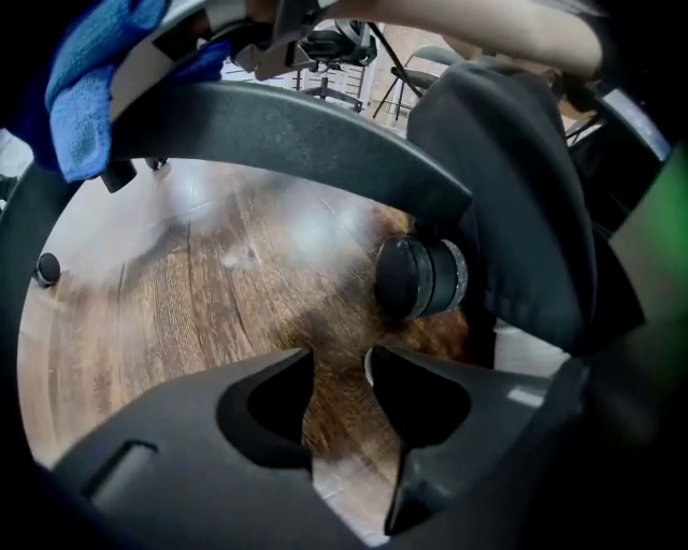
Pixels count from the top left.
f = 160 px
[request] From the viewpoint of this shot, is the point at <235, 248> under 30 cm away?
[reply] yes
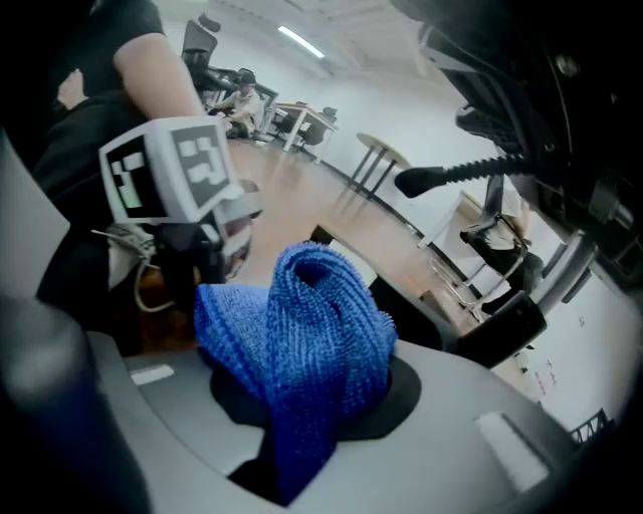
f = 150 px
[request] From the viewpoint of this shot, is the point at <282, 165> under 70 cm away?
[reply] no
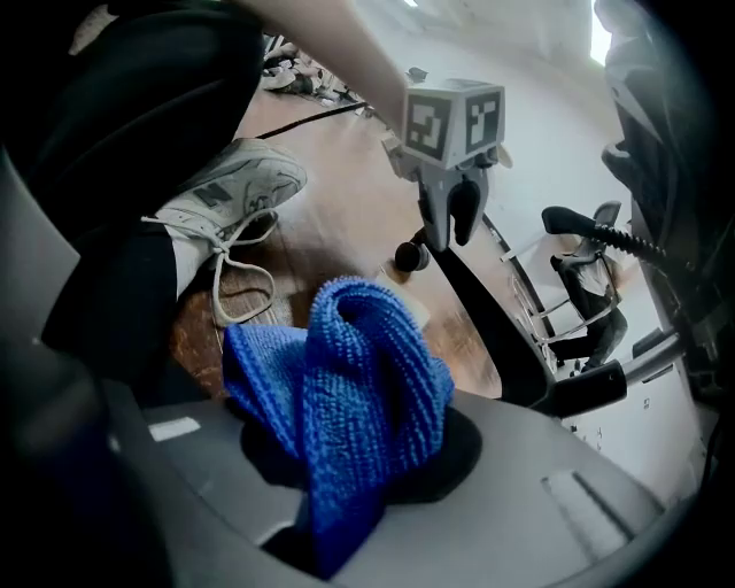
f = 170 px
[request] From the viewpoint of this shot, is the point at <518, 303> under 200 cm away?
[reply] yes
